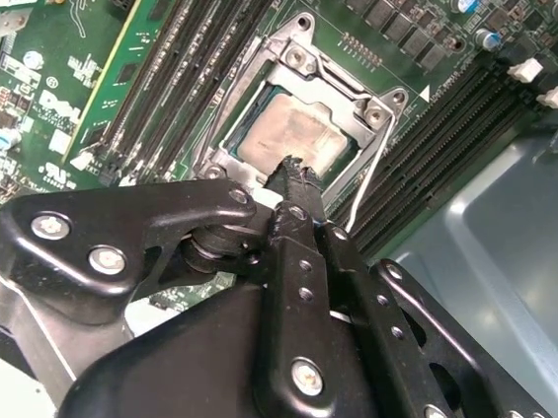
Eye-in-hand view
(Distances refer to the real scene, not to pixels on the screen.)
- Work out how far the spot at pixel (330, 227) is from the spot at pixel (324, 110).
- roughly 0.07 m
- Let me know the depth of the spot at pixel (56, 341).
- roughly 0.06 m
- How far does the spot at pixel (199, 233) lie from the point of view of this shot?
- roughly 0.10 m
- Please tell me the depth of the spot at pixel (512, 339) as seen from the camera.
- roughly 0.15 m
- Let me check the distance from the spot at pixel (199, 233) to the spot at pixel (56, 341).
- roughly 0.05 m
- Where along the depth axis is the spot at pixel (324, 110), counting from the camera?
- roughly 0.18 m
